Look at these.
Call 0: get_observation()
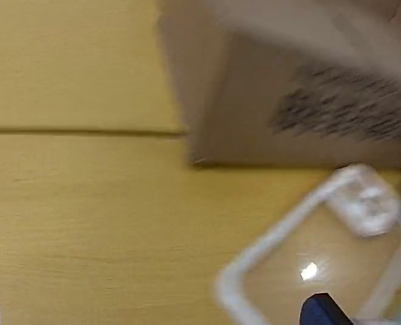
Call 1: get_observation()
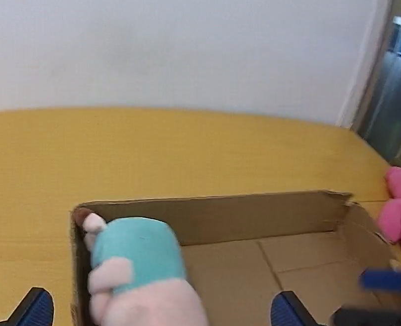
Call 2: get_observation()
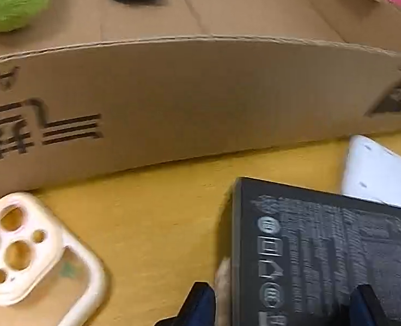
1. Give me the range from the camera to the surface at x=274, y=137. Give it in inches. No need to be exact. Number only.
8
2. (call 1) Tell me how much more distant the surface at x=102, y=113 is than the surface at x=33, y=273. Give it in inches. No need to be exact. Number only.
17
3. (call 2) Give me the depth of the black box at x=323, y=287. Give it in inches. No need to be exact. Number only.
4
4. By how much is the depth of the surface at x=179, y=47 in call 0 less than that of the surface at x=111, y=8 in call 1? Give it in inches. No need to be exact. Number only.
16
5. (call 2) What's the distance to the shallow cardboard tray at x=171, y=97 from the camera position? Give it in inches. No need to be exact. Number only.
6
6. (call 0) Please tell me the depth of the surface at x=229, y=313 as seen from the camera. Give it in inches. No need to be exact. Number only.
7
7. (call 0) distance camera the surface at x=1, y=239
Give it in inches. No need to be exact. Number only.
6
